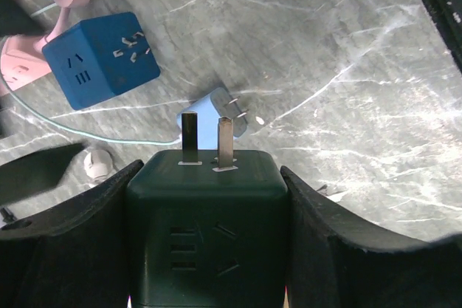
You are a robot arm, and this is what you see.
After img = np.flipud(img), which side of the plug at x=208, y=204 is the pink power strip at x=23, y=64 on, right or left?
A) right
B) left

B

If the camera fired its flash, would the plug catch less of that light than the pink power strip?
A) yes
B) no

B

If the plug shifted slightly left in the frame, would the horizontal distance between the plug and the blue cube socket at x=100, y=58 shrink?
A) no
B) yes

B

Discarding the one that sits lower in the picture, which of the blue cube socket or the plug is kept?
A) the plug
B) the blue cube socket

B

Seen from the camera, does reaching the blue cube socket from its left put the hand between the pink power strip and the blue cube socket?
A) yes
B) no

A

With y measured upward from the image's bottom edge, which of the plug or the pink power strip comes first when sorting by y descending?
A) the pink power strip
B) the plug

A

